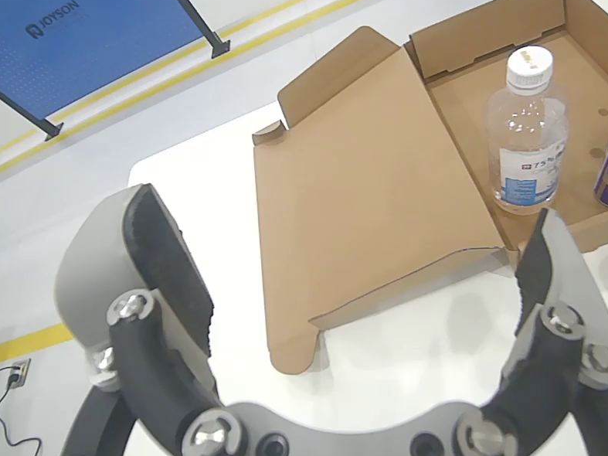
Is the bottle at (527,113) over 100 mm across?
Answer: No
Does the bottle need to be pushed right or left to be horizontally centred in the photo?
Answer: Left
